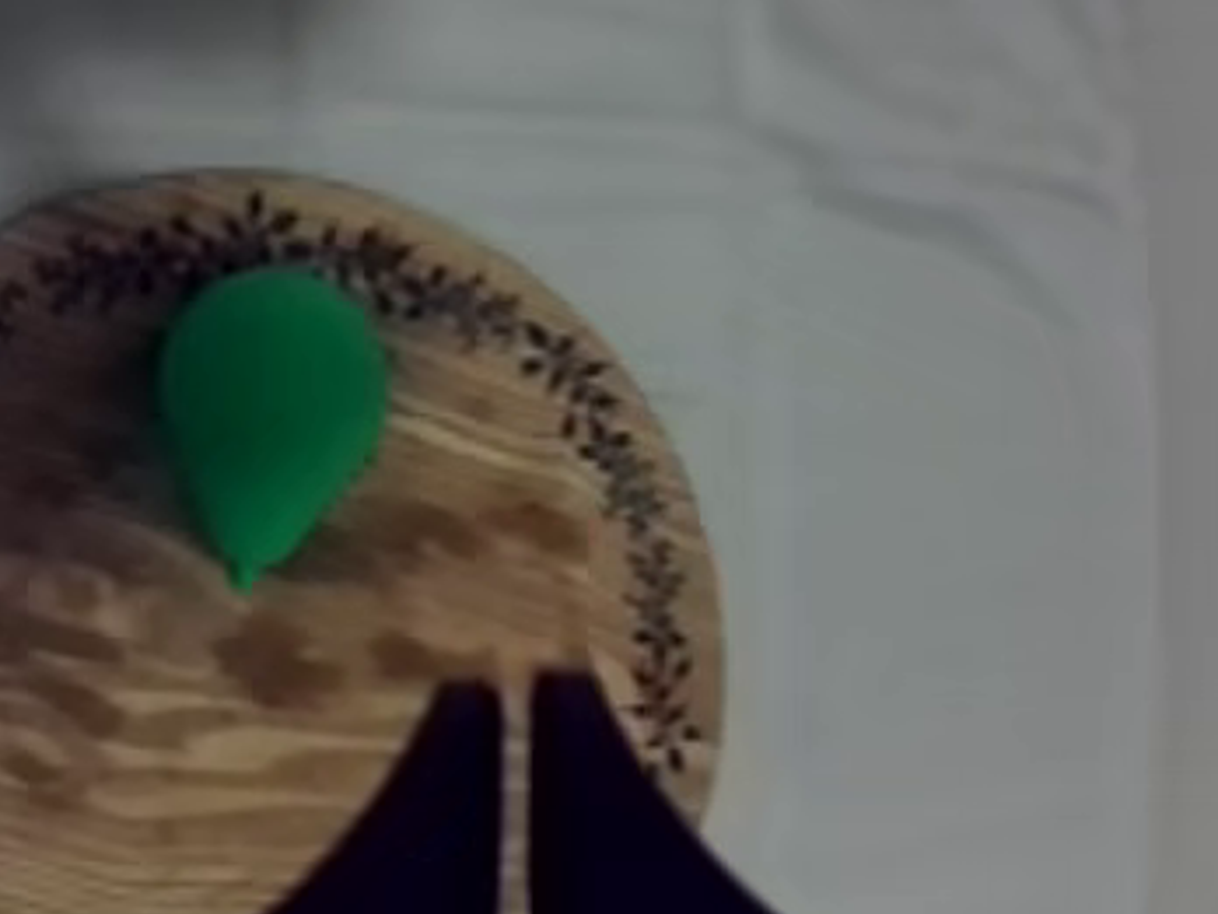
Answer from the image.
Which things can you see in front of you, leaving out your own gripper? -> a green teardrop-shaped object, a round wooden board, a pale cloth-like surface
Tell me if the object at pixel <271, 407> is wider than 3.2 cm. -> Yes
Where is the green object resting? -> on the round wooden board
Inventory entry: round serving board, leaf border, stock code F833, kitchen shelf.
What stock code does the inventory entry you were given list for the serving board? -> F833
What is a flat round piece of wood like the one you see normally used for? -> It is normally used for serving or cutting food.
